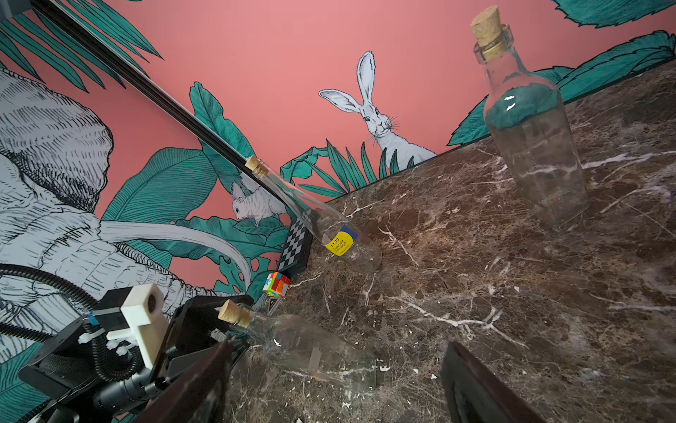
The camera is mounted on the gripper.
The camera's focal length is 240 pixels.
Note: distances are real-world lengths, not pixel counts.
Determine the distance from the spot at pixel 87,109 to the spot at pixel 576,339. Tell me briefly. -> roughly 112.0 cm
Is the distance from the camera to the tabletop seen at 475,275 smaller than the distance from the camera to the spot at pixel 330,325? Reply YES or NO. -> YES
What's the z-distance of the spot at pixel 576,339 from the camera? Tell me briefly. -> 25.8 cm or so.
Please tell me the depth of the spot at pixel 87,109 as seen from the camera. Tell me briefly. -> Maybe 66.5 cm.
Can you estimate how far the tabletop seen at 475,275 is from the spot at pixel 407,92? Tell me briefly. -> Straight line: 38.9 cm.
